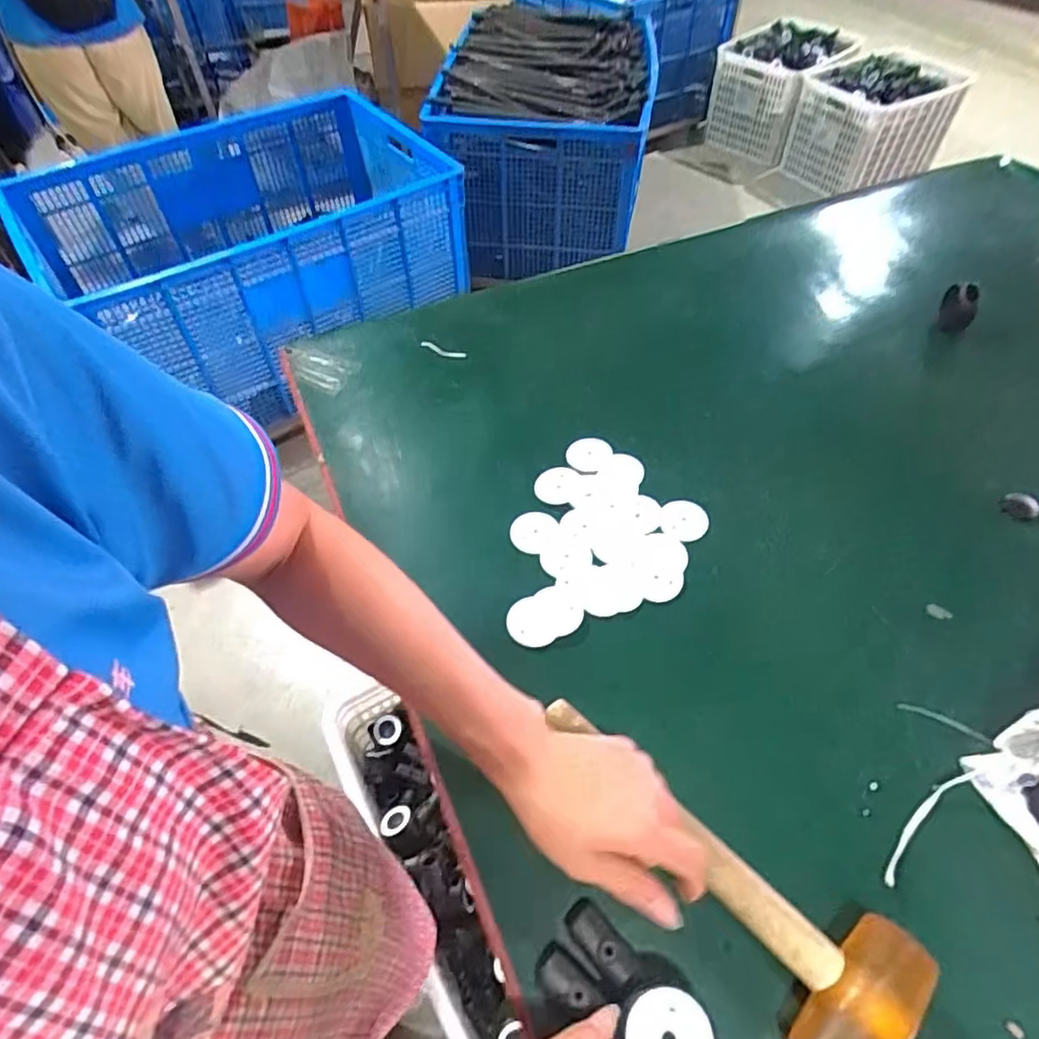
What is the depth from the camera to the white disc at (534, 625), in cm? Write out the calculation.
Opposite edges: (531, 597), (532, 648)
Physical size across the view ≈ 4.6 cm
Size in the image = √((532 − 531)² + (648 − 597)²) = 51 px
Focal length ≈ 640 px
Distance = focal length × physical size ÷ size in the image = 640 × 4.6 ÷ 51 = 57.7 cm
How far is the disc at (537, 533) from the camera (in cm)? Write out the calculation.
Opposite edges: (509, 533), (558, 533)
Physical size across the view ≈ 4.8 cm
Size in the image = 558 − 509 = 49 px
Distance = focal length × physical size ÷ size in the image = 640 × 4.8 ÷ 49 = 62.7 cm
